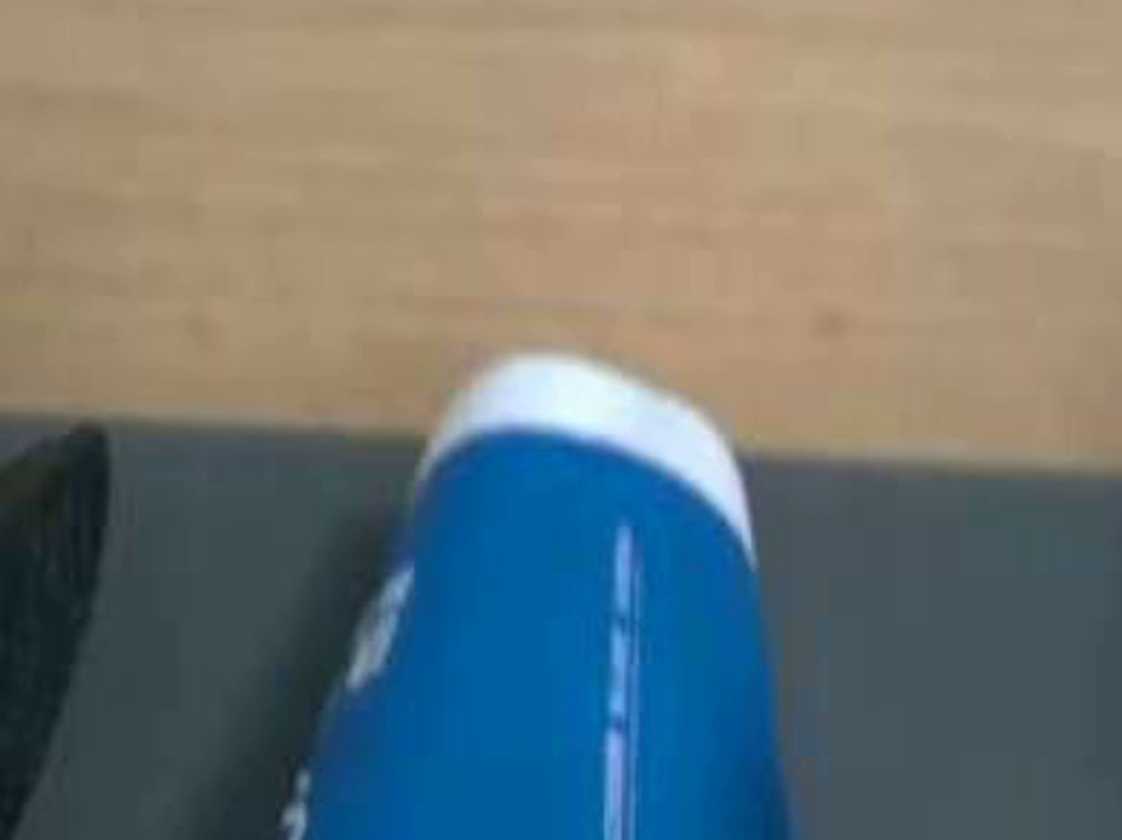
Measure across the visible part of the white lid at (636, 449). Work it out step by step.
True size ≈ 4.4 cm
Edge pixels: (450, 403), (741, 475)
Size in the image = sqrt((741 - 450)^2 + (475 - 403)^2) = 300 px
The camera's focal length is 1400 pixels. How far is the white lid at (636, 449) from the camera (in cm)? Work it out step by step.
Depth = focal length * true size / size in the image = 1400 * 4.4 / 300 = 20.5 cm
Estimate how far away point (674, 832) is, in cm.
15.0
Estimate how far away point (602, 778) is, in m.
0.15
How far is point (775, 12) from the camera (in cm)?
33.8
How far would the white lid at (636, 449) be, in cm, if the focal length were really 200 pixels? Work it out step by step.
Depth = focal length * true size / size in the image = 200 * 4.4 / 300 = 2.9 cm
